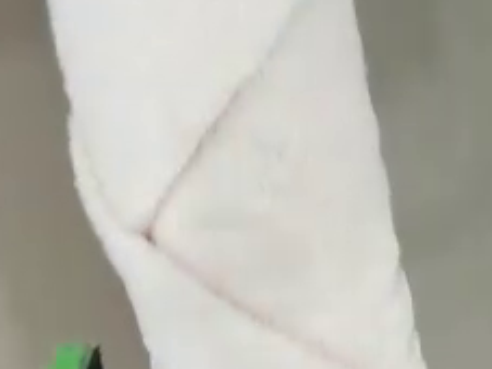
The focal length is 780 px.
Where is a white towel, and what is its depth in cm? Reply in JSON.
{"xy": [232, 181], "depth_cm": 17.5}
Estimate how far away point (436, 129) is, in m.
0.242
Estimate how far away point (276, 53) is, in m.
0.170
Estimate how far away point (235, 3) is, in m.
0.165
